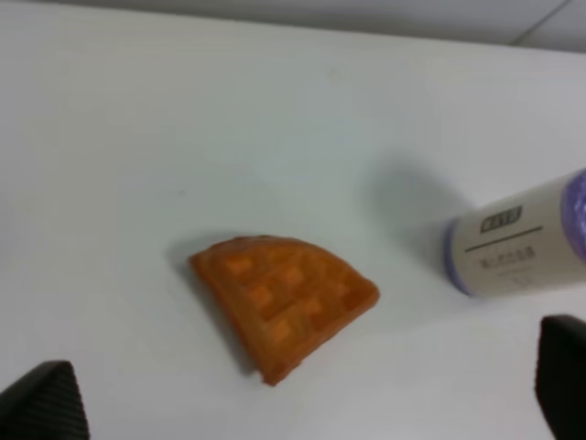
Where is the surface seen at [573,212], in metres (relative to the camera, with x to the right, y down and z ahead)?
(0.141, -0.002, 0.282)

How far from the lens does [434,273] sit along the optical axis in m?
0.372

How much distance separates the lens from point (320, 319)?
0.300m

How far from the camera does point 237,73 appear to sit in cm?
36.7

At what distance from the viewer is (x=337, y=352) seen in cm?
32.6

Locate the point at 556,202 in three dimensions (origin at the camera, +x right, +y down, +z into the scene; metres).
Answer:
(0.137, -0.008, 0.291)

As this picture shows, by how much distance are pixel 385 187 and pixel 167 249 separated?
15.5 centimetres

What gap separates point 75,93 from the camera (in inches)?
12.67

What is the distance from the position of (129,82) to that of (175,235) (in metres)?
0.100

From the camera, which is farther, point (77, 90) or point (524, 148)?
point (524, 148)

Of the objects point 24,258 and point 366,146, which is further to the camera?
point 366,146

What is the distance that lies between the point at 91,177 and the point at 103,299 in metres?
0.068

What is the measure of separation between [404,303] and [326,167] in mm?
101

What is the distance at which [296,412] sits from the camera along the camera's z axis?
30.4 cm

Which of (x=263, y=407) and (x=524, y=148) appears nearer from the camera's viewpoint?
(x=263, y=407)

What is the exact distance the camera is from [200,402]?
287mm

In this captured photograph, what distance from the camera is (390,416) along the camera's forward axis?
326mm

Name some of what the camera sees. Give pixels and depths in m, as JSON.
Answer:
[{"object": "bakery", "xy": [285, 303], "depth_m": 0.295}, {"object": "purple-lidded canister", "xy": [513, 242], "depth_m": 0.320}]
